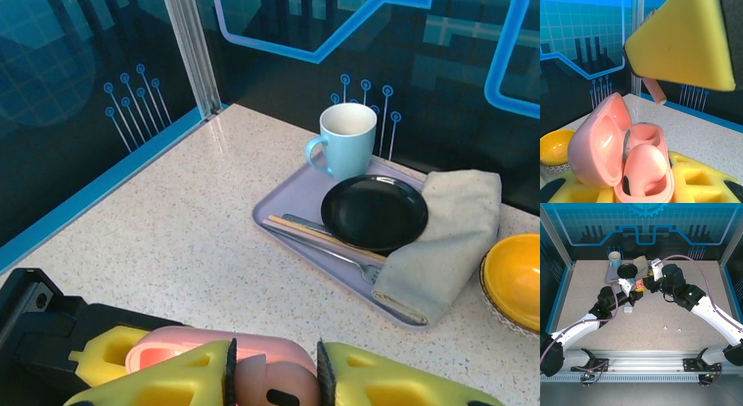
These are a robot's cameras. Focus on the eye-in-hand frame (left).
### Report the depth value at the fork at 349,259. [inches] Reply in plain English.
Looking through the camera, the fork at 349,259 is about 20.3 inches away.

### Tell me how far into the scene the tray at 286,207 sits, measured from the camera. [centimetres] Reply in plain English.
Looking through the camera, the tray at 286,207 is about 60.2 centimetres away.

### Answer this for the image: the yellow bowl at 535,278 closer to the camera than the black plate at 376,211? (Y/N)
Y

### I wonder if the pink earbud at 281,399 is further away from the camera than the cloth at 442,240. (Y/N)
N

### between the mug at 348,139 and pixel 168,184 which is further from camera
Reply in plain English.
In terms of distance to the camera, between the mug at 348,139 and pixel 168,184 the larger belongs to pixel 168,184.

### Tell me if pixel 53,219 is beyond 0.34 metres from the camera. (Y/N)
Y

